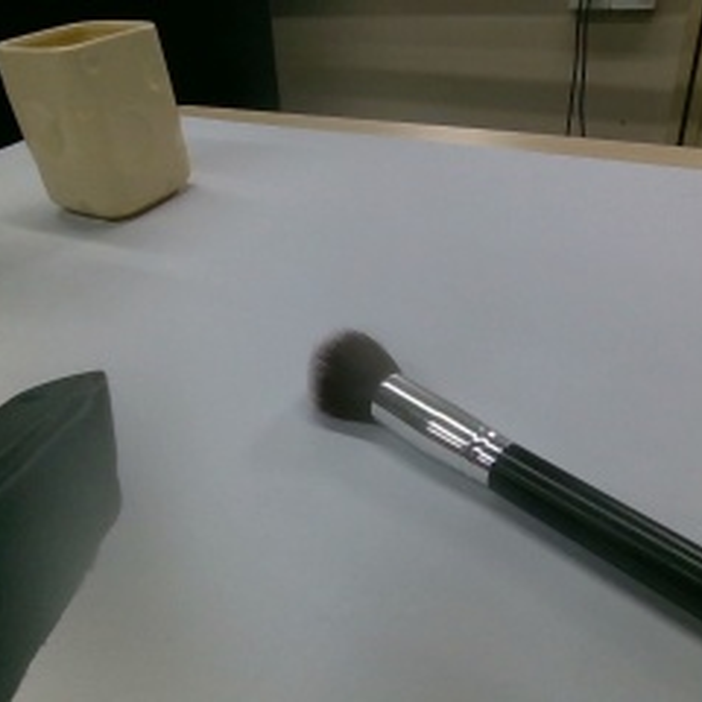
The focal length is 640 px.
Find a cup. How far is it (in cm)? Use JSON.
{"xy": [95, 118], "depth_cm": 38.2}
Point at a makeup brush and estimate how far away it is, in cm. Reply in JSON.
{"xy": [565, 507], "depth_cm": 18.3}
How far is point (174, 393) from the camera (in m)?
0.266
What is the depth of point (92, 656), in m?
0.174
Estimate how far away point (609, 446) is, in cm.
21.8
